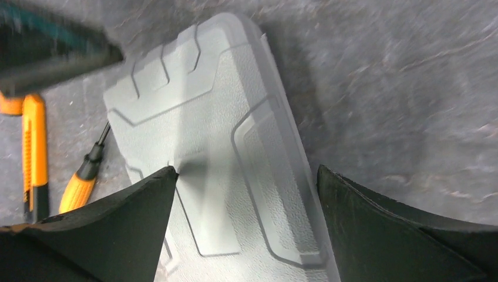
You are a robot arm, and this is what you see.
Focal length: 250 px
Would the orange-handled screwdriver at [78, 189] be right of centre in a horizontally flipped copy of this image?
yes

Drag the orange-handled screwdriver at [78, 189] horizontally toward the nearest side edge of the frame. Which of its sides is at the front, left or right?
left

